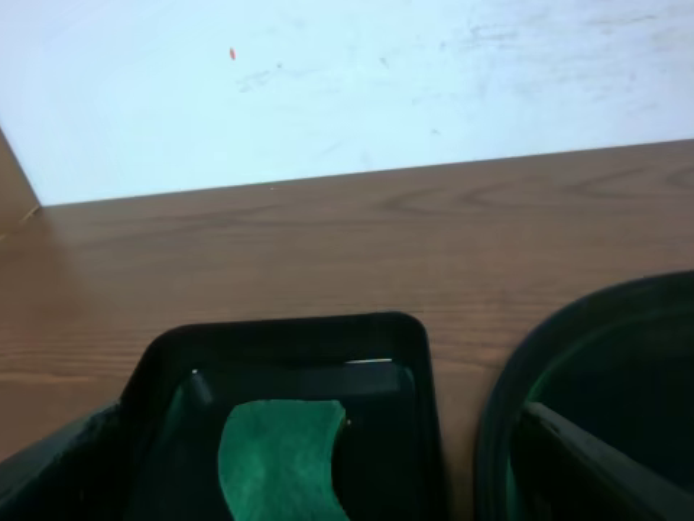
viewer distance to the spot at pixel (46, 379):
0.359 meters
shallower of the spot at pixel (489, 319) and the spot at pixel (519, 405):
the spot at pixel (519, 405)
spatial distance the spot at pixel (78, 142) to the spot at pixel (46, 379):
0.378 meters
